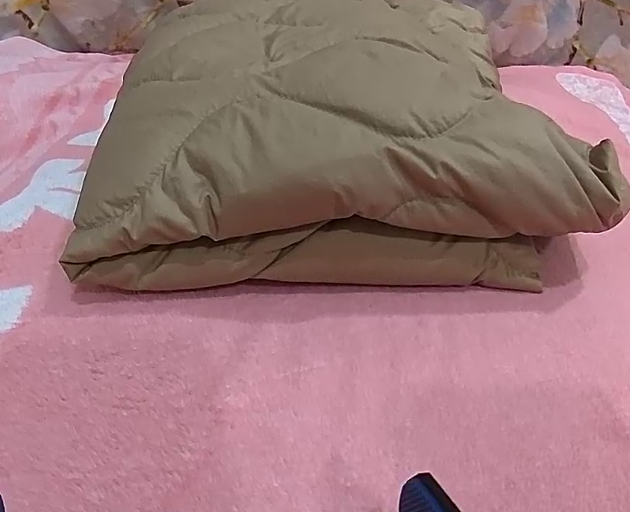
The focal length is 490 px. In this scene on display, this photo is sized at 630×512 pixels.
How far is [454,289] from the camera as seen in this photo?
0.223 meters

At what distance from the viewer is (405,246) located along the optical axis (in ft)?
0.674

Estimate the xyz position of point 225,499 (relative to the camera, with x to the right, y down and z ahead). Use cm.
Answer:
(-2.5, 7.2, 13.0)

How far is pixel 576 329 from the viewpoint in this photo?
204 millimetres

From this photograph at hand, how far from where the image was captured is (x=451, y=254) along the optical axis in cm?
21.1

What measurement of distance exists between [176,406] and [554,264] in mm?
211

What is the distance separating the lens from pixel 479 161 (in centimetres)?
18.1

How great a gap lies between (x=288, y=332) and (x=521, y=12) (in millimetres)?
607

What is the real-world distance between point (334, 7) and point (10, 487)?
1.064 ft

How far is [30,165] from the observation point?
1.191 feet

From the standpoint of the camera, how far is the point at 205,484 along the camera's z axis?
0.133 metres

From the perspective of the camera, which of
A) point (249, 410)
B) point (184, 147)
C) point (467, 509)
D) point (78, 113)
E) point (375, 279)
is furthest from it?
point (78, 113)

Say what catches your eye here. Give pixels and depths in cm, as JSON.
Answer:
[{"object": "tan quilted jacket", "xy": [325, 143], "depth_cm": 18.0}, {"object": "pink blanket", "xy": [199, 427], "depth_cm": 15.2}]

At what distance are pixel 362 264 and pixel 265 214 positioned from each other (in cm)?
4.8

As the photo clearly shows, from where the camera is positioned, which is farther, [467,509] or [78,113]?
[78,113]

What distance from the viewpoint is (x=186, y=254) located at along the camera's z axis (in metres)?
0.200

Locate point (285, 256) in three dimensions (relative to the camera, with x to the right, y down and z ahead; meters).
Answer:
(-0.012, 0.000, 0.206)

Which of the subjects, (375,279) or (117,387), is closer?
(117,387)
